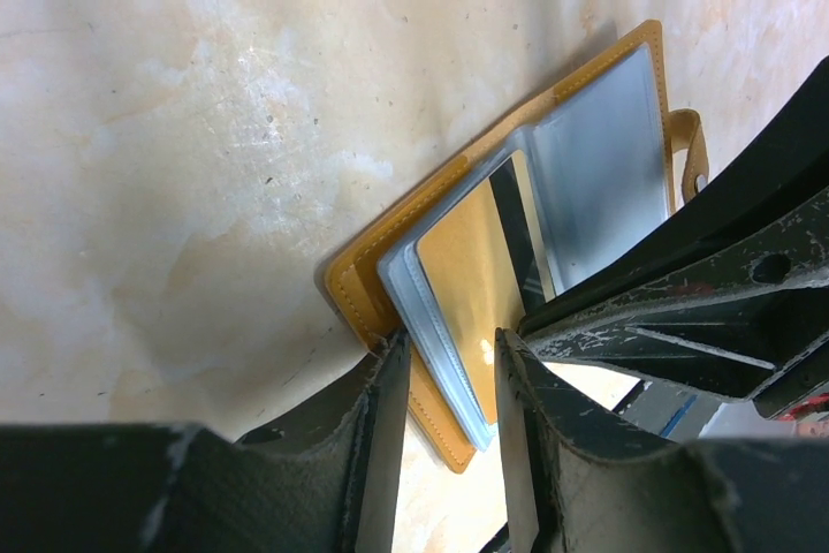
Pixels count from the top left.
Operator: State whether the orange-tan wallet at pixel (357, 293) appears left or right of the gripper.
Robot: left
